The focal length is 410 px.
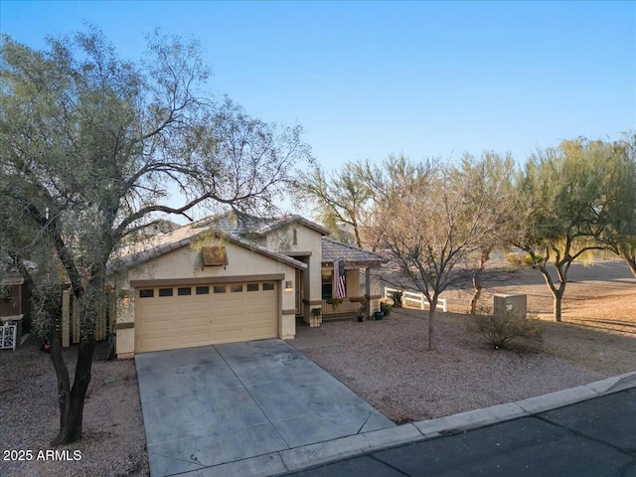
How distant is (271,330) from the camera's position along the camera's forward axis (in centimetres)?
1455

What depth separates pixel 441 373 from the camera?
35.5ft

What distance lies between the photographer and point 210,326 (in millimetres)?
13531

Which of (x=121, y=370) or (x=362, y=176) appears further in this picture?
(x=362, y=176)

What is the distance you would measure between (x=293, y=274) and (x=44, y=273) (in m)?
9.29

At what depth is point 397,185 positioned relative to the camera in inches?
699

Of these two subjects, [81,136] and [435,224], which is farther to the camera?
[435,224]

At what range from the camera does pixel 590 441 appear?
7.06m

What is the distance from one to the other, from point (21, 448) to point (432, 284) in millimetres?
10396

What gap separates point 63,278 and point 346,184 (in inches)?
932

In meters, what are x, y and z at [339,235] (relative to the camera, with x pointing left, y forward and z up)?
(-1.45, 28.08, 0.24)

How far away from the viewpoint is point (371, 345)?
1376 centimetres

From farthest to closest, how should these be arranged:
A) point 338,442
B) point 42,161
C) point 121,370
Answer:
point 121,370, point 338,442, point 42,161

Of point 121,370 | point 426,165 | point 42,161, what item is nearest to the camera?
point 42,161

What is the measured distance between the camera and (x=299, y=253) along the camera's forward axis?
1711 centimetres

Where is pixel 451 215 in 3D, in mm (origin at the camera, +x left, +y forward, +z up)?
(-3870, 11945, 676)

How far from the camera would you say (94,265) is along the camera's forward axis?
20.3 feet

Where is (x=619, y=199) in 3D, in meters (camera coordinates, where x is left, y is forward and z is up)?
(-11.58, 15.84, 1.51)

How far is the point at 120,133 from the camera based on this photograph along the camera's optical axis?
22.1 ft

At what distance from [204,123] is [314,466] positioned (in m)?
6.59

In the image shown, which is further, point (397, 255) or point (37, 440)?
point (397, 255)

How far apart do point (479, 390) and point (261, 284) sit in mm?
7703

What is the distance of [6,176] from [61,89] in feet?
5.85
